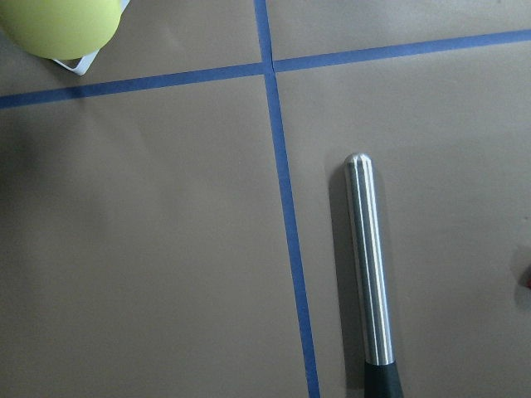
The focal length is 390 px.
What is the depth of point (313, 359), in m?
0.333
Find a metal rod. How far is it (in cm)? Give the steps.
Position in the image: (358, 163)
Edges: (357, 153), (380, 364)
Span in pixels = √((380 - 357)² + (364 - 153)²) = 212 px
True span ≈ 17.4 cm
Depth = focal length · true span / span in pixels = 390 · 17.4 / 212 = 32.0 cm
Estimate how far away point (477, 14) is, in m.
0.329
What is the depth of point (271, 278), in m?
0.329
